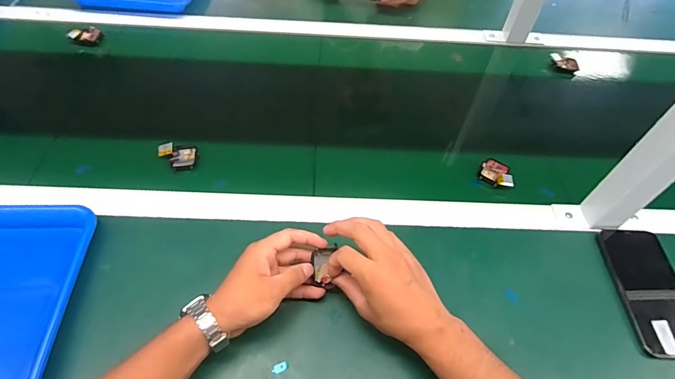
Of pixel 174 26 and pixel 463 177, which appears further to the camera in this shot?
pixel 174 26

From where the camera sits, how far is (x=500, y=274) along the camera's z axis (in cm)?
48.9

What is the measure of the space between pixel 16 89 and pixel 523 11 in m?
2.20

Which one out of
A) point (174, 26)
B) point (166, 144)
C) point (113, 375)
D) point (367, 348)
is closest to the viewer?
point (113, 375)

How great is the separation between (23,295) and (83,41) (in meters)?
0.48

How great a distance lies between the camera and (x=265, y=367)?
1.352 feet

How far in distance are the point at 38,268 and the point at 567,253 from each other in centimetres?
63.6

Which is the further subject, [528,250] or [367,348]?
[528,250]

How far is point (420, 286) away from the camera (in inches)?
15.35

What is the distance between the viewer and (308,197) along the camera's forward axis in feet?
1.81

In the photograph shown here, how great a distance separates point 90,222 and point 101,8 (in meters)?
0.57

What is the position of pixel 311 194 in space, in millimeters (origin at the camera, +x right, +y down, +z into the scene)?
(-36, 8, 556)

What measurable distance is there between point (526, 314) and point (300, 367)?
0.26 meters

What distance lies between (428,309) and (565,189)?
12.60 inches

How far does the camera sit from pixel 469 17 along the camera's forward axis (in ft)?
2.83

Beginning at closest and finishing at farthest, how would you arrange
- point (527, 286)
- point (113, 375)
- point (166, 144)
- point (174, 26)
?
point (113, 375) → point (527, 286) → point (166, 144) → point (174, 26)

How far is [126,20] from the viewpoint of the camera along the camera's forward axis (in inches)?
29.69

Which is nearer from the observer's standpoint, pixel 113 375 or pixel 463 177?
pixel 113 375

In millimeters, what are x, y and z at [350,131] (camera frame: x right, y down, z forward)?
(42, -190, 1310)

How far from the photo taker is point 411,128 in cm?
129.6

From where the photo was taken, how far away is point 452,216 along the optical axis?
1.739 feet

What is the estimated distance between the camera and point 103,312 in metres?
0.43

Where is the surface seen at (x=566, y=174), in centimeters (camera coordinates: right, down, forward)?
(32.8, -2.1, 56.8)
